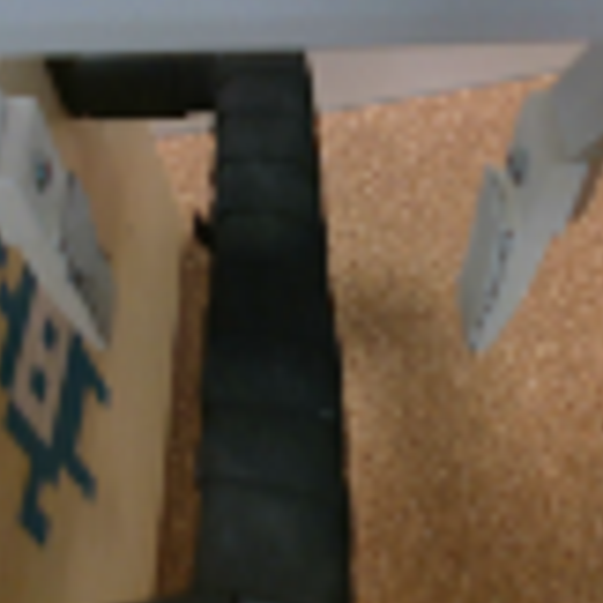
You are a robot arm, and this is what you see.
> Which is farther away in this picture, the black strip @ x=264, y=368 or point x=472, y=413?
Point x=472, y=413
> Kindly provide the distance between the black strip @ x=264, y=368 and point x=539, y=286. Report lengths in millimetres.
About 218 mm
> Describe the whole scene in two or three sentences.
Two pale gripper fingers reach in from the left and right, with a long black segmented object between them. The surface below is a speckled brown that looks like cork. On the left is a light wood-coloured panel with a dark teal blocky design on it.
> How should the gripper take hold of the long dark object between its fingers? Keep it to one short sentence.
Close the fingers gently on its two long sides.
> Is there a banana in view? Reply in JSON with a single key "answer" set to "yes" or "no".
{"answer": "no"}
